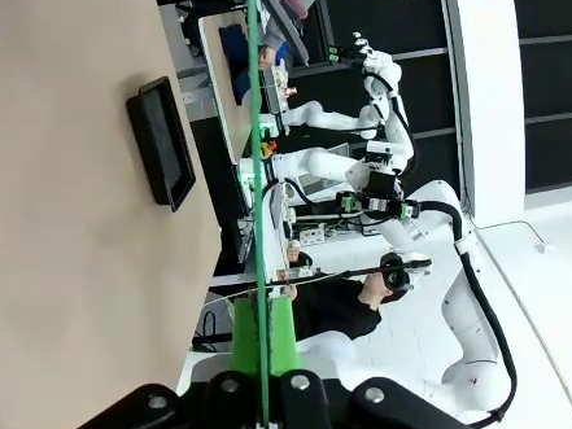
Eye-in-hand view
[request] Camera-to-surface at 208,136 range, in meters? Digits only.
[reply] 2.27
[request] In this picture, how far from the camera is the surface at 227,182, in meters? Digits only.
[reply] 1.89
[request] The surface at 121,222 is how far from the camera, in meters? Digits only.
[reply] 0.56
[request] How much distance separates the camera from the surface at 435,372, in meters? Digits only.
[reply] 3.30
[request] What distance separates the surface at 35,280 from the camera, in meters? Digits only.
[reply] 0.37
